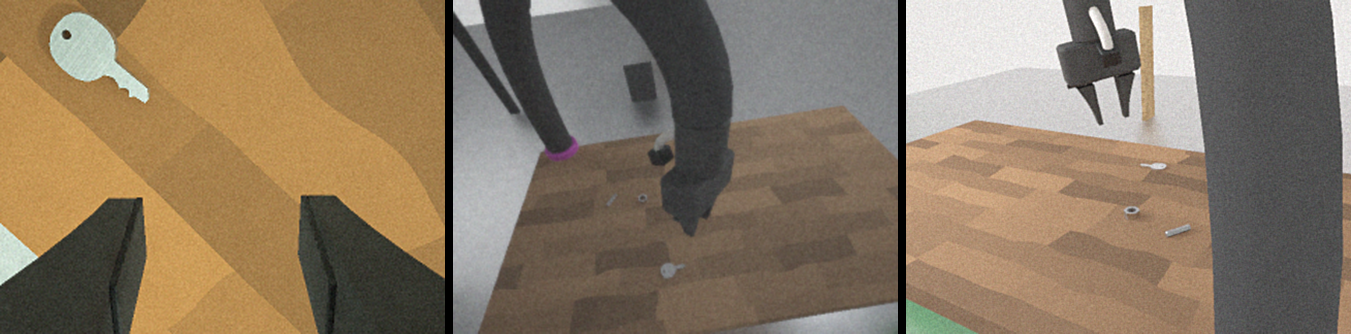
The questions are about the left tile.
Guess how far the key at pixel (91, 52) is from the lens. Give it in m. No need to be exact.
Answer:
~0.20 m.
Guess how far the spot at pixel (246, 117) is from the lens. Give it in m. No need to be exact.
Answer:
~0.21 m.
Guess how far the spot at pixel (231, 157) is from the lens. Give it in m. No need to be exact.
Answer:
~0.21 m.
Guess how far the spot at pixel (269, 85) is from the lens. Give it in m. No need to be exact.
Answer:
~0.20 m.
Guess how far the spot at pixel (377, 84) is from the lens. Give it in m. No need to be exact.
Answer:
~0.19 m.
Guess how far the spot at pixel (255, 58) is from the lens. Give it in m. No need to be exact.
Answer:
~0.19 m.
